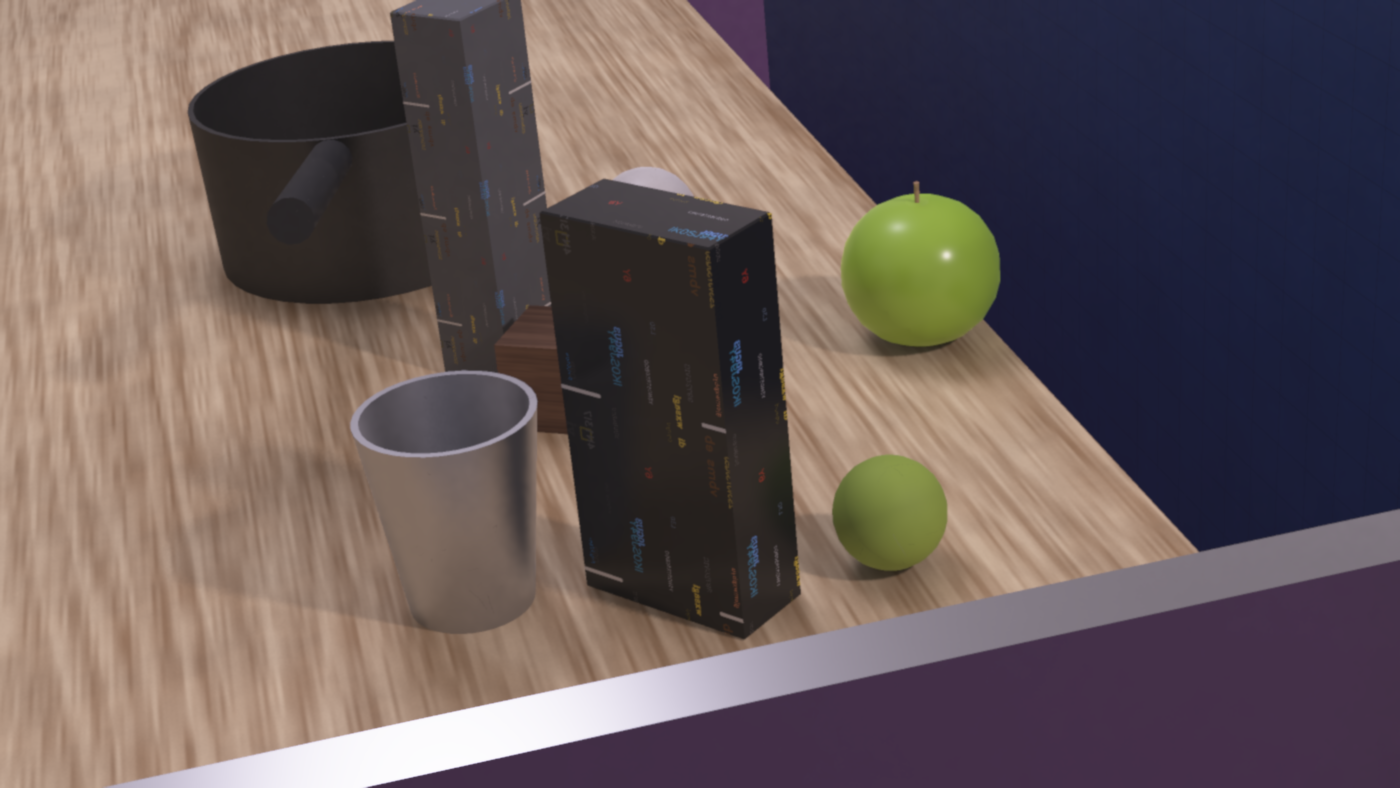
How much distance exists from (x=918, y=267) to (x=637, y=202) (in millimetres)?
245

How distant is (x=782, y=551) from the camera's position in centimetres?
87.3

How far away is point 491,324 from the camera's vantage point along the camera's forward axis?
3.523 feet

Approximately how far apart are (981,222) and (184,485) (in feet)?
1.31

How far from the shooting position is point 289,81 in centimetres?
130.1

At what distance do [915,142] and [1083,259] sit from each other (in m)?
0.43

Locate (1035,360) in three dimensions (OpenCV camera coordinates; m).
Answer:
(0.305, -0.030, 1.997)

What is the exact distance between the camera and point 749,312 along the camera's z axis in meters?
0.82

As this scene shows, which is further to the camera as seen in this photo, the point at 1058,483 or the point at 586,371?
the point at 1058,483

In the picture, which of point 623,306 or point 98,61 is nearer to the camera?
point 623,306

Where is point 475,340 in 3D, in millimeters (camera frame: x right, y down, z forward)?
(-111, -26, 1085)

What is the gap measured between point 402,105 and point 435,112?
0.29m

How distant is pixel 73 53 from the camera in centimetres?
167.1

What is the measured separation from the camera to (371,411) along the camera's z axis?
2.906 feet

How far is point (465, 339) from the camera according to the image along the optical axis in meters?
1.09

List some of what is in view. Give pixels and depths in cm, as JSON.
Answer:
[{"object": "pot", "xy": [369, 167], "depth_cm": 116.6}]

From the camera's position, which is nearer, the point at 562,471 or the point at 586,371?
the point at 586,371

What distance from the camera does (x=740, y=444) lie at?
833 mm
